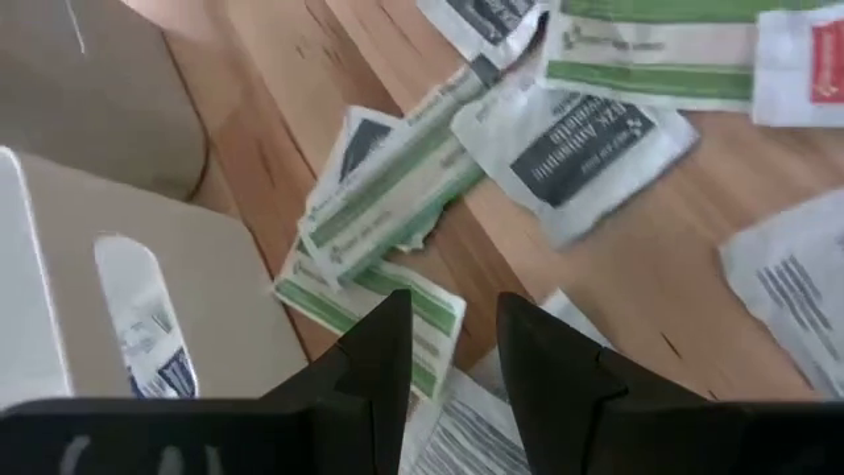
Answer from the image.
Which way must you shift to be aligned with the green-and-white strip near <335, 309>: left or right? Left.
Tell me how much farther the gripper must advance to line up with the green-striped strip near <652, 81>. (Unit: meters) 0.028 m.
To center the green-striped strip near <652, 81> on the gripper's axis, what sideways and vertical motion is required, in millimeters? Right: 52 mm, up: 57 mm.
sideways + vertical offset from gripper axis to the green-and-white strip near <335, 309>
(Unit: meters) Left: 0.044 m, down: 0.023 m.
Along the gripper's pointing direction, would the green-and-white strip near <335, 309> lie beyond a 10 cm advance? No.
